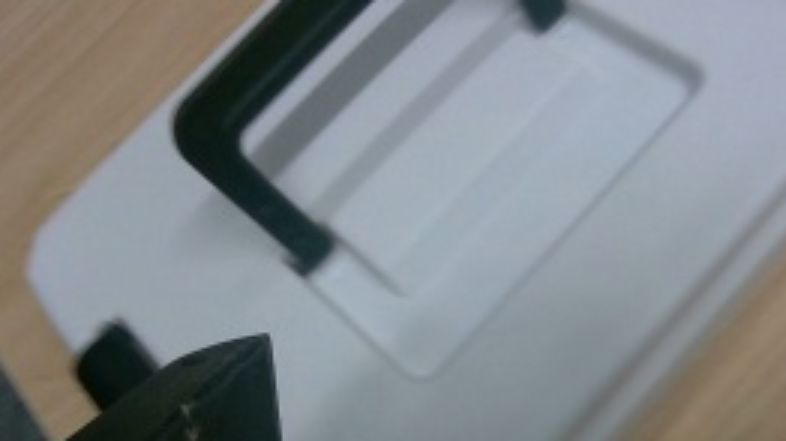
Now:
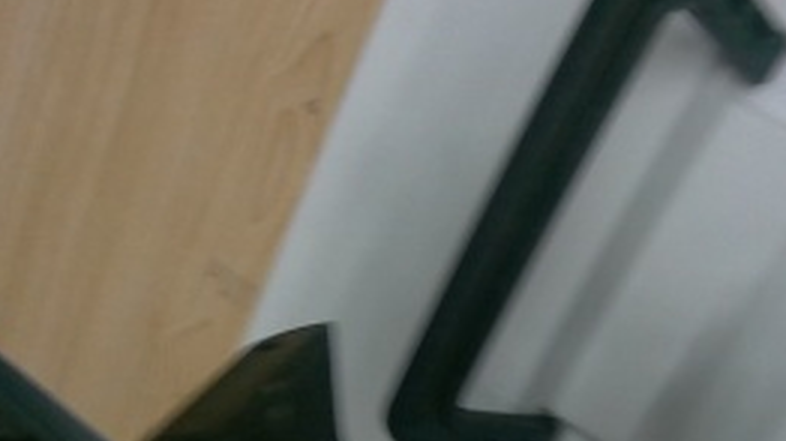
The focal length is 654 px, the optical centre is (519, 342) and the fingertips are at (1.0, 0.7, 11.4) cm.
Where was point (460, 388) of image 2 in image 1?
[245, 129]
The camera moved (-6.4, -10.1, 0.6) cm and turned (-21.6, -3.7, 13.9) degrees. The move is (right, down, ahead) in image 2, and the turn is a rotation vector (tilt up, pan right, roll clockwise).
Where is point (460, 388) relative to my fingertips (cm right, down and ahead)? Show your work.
Same point in image 1: (245, 129)
Lens distortion: small
Corrected for the turn = (245, 129) rotated by (21.6, 3.7, -13.9) degrees = (161, -95)
Shift in y = -95 − 388 = -483 px
Pixels from centre = -95 − 342 = -437 px
Depth = (focal length × move down − pixels from centre × move ahead) / shift = (654 × (-10.1) − (-437) × 0.6) / (-483) = (-6605.4 − (-262.2)) / (-483) = -6343.2 / (-483) = 13.1 cm
Right of the camera = (x − centre x) × depth / focal length = (460 − 519) × 13.1 / 654 = -1.2 cm
Down from the camera = (y − centre y) × depth / focal length = (388 − 342) × 13.1 / 654 = 0.9 cm
From the fingertips = (right, down, depth) − fingertips = (-1.2, 0.9, 13.1) − (1.0, 0.7, 11.4) = (-2.2, 0.2, 1.7) cm
If I closed now, would that point be between the fingertips? no
